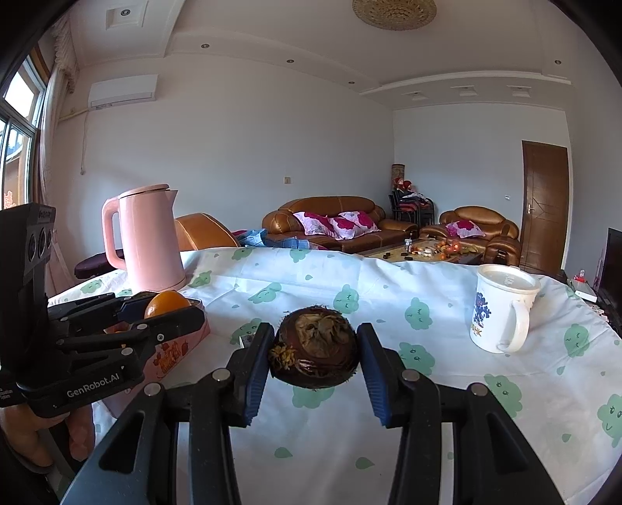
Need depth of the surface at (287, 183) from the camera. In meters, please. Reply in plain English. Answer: Seen from the camera, the surface at (287, 183) lies at a depth of 2.991 meters.
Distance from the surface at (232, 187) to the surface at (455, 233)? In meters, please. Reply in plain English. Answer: In the real scene, the surface at (455, 233) and the surface at (232, 187) are separated by 2.951 meters, point to point.
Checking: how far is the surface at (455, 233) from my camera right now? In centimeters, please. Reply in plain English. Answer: In this image, the depth of the surface at (455, 233) is roughly 286.7 centimeters.
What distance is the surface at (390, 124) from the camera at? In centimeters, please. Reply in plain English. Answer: The z-distance from the camera to the surface at (390, 124) is 402.4 centimeters.
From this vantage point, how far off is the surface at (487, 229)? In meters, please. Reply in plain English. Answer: The distance from the camera to the surface at (487, 229) is 2.779 meters.
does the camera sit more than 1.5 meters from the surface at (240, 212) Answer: yes
